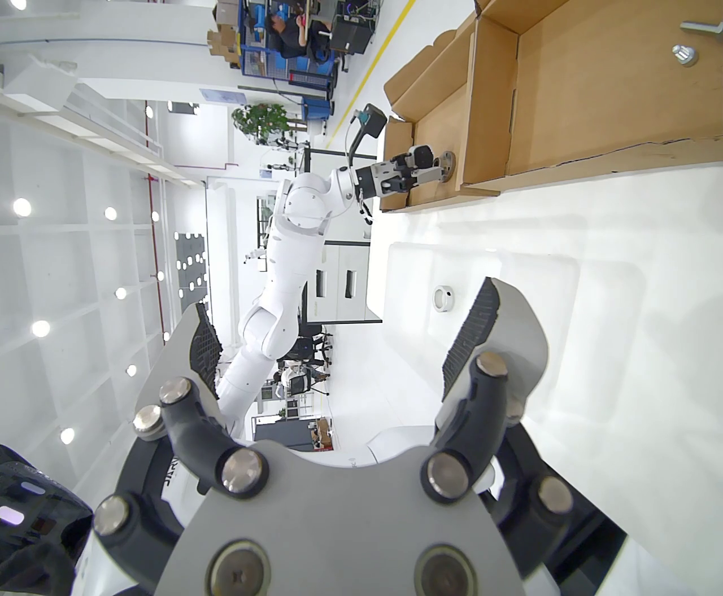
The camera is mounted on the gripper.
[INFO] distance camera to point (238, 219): 19 ft
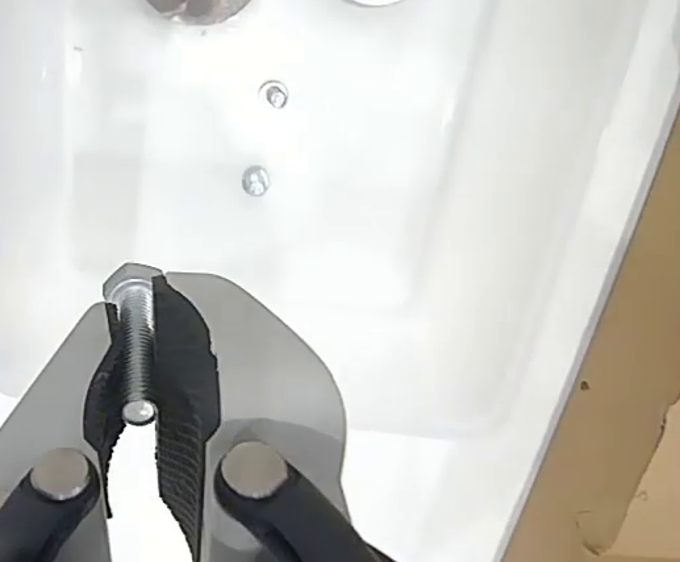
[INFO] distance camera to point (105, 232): 1 ft
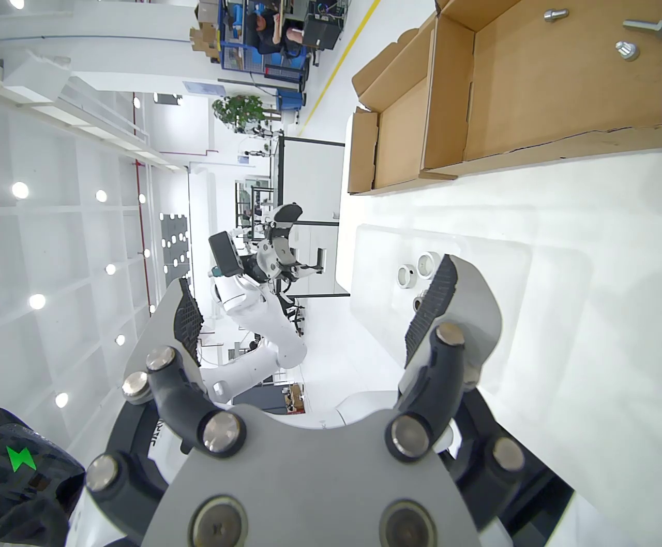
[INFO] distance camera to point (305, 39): 10 ft
